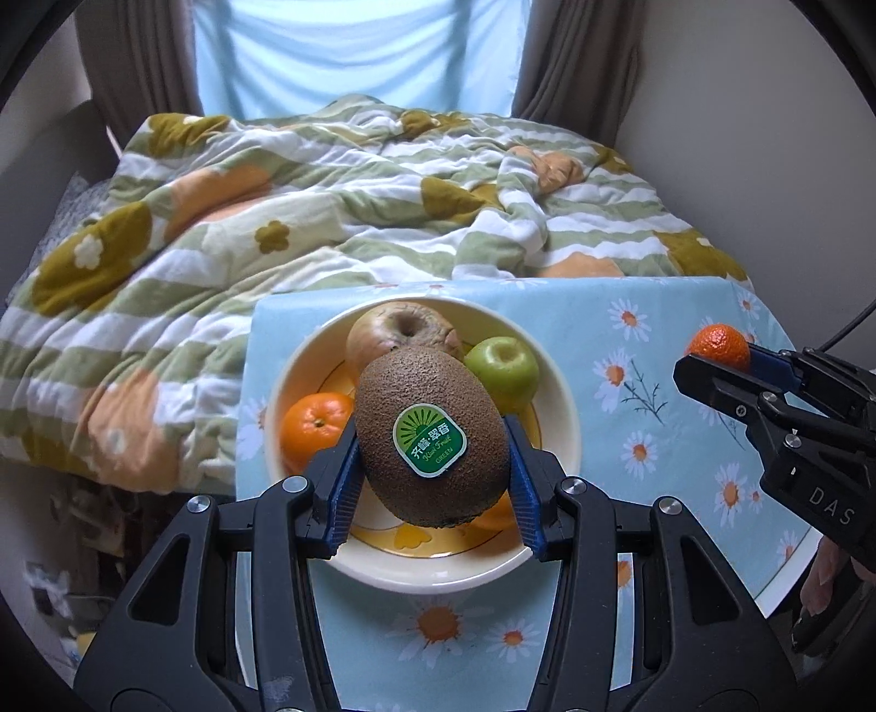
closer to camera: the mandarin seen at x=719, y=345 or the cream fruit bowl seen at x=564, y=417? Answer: Going with the mandarin.
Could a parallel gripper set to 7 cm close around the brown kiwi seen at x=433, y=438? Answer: Yes
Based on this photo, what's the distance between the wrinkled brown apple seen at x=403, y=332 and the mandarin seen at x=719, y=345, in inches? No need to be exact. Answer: Roughly 7 in in a straight line.
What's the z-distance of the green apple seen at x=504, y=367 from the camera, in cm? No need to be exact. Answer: Close to 20 cm.
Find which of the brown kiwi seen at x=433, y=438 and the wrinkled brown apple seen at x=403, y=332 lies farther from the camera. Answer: Probably the wrinkled brown apple.
